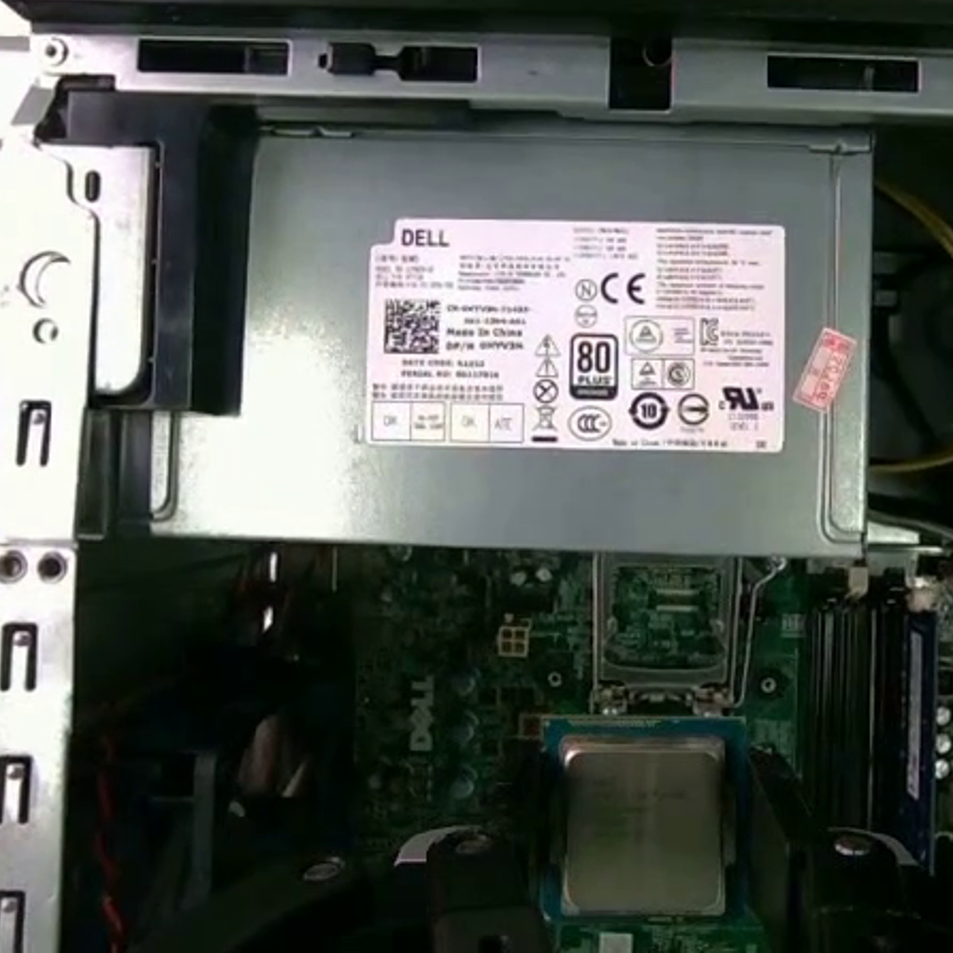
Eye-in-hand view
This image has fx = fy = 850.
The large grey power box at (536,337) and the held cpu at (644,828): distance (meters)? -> Approximately 0.092 meters.
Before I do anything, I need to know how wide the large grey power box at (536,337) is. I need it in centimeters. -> Somewhere near 7.9 centimeters.
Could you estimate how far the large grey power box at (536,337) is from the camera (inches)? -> It's roughly 6.2 inches from the lens.
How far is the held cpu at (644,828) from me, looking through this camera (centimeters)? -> That's 15.3 centimeters.
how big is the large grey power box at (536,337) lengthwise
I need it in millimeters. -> 116 millimeters.
